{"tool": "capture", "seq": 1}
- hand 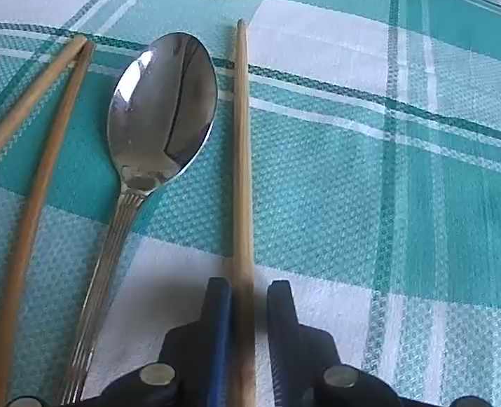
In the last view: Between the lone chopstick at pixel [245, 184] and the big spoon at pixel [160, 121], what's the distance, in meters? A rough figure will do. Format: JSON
{"estimate_m": 0.04}
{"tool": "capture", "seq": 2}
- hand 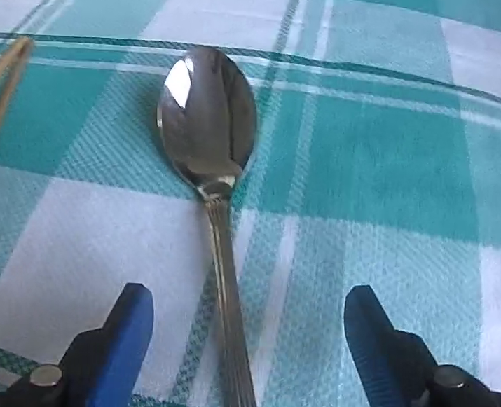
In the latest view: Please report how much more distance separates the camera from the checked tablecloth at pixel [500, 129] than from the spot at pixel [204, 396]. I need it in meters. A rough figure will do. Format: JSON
{"estimate_m": 0.07}
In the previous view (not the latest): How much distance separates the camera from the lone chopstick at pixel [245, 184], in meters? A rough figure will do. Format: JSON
{"estimate_m": 0.15}
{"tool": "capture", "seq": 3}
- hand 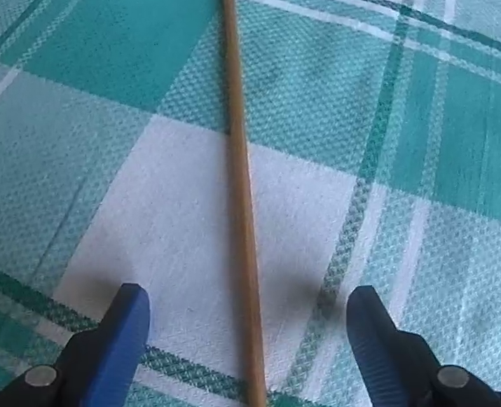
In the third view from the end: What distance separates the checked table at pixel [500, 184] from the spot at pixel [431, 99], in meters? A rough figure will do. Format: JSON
{"estimate_m": 0.06}
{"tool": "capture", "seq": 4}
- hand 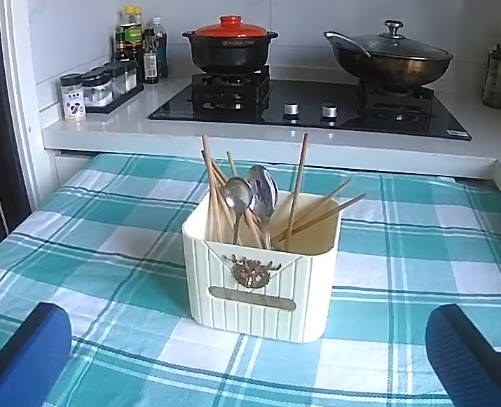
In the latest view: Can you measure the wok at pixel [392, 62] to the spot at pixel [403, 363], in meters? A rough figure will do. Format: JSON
{"estimate_m": 0.71}
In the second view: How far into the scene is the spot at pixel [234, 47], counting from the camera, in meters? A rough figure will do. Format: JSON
{"estimate_m": 0.22}
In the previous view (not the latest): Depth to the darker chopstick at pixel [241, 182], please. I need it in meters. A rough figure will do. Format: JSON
{"estimate_m": 0.14}
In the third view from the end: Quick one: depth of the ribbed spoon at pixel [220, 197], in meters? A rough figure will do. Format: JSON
{"estimate_m": 0.16}
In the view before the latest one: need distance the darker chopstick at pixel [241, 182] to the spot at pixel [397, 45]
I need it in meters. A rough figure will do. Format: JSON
{"estimate_m": 0.10}
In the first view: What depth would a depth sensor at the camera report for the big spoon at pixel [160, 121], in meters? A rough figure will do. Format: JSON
{"estimate_m": 0.15}
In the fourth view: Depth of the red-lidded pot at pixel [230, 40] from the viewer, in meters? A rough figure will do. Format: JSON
{"estimate_m": 1.01}
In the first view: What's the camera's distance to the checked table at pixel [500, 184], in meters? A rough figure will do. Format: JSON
{"estimate_m": 0.17}
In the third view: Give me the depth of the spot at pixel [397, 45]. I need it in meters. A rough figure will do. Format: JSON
{"estimate_m": 0.17}
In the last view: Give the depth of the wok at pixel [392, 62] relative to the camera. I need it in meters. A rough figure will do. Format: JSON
{"estimate_m": 0.92}
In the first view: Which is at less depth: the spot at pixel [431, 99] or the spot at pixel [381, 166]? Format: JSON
{"estimate": "spot at pixel [381, 166]"}
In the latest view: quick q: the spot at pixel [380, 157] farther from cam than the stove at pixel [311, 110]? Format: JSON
{"estimate": false}
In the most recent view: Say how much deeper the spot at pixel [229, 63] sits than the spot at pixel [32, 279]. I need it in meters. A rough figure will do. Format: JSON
{"estimate_m": 0.50}
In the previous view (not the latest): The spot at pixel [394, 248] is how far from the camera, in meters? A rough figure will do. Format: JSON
{"estimate_m": 0.14}
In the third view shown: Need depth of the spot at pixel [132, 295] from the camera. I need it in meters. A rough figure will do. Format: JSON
{"estimate_m": 0.11}
